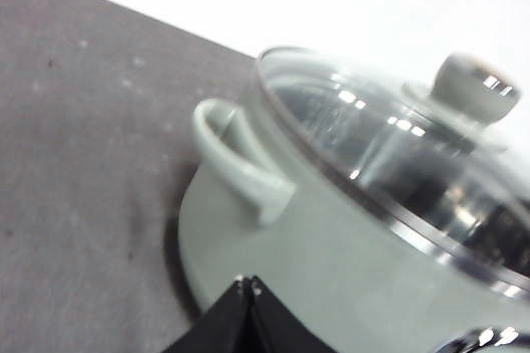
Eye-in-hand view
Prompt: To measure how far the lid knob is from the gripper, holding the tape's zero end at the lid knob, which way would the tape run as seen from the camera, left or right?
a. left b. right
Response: a. left

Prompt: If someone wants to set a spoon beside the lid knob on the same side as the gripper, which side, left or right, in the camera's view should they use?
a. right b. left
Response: b. left

